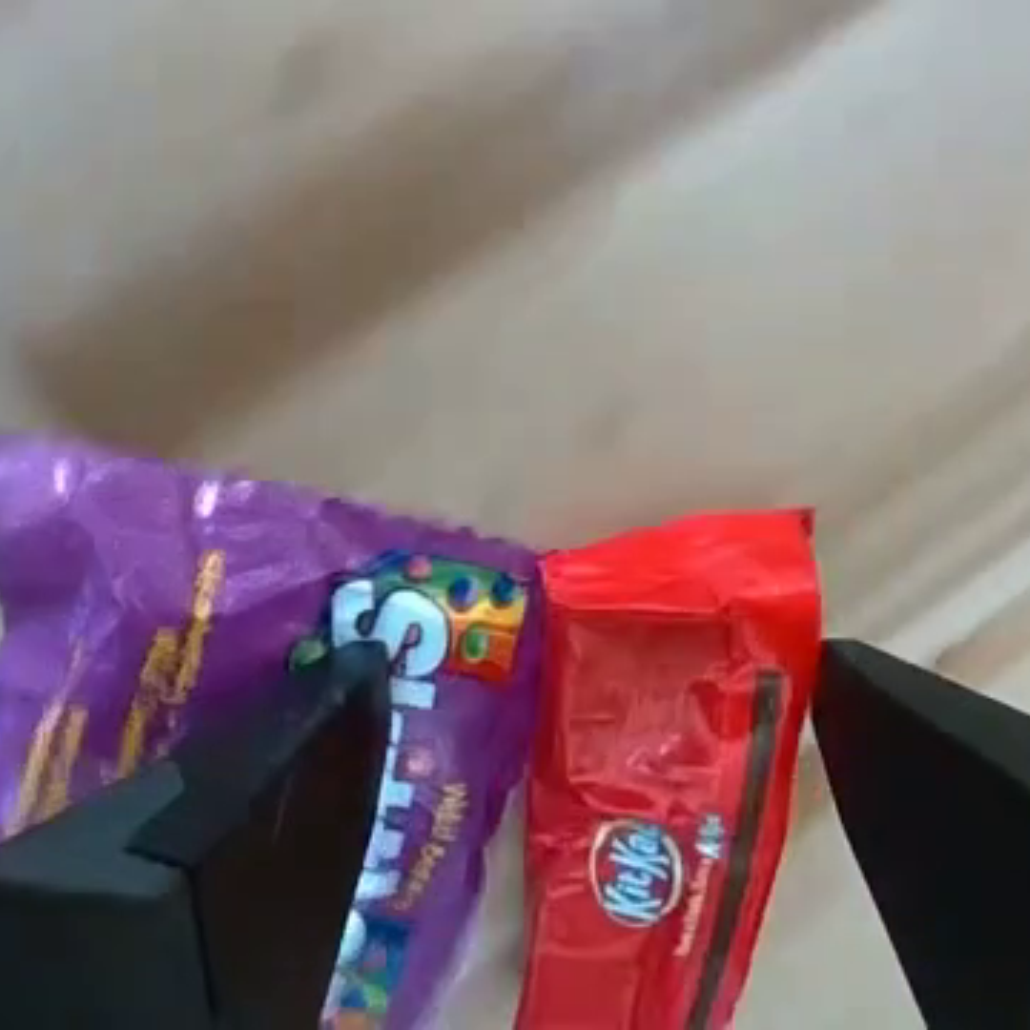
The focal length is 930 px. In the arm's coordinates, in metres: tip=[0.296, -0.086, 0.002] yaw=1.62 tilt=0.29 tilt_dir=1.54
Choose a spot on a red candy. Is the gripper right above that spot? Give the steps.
Red candy: pixel (665, 773)
Going straight down, the gripper lands at: (615, 684)
Error right in the picture ≈ 0.003 m
Error up in the picture ≈ -0.007 m
Picture right, in the arm's axes = (cos(yaw), sin(yaw)) = (cos(1.62), sin(1.62)) = (-0.049, 0.999)
Picture up, in the arm's axes = (-sin(yaw), cos(yaw)) = (-0.999, -0.049)
Move = error right * picture right + error up * picture up = 0.003 * (-0.049, 0.999) + (-0.007) * (-0.999, -0.049) = (0.007, 0.003) m
Goal = tip + move = (0.296, -0.086) + (0.007, 0.003) = (0.303, -0.083) m
Length of the move = sqrt(0.007^2 + 0.003^2) = 0.008 m
Lined up (within 0.02 m)? 0.008 < 0.02, so yes
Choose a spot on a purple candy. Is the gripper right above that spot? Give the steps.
Purple candy: pixel (167, 702)
Going straight down, the gripper lands at: (615, 684)
Error right in the picture ≈ -0.050 m
Error up in the picture ≈ 0.003 m
Picture right, in the arm's axes = (cos(yaw), sin(yaw)) = (cos(1.62), sin(1.62)) = (-0.049, 0.999)
Picture up, in the arm's axes = (-sin(yaw), cos(yaw)) = (-0.999, -0.049)
Move = error right * picture right + error up * picture up = -0.050 * (-0.049, 0.999) + 0.003 * (-0.999, -0.049) = (-0.001, -0.050) m
Goal = tip + move = (0.296, -0.086) + (-0.001, -0.050) = (0.295, -0.136) m
Length of the move = sqrt((-0.001)^2 + (-0.050)^2) = 0.050 m
Lined up (within 0.02 m)? 0.050 >= 0.02, so no
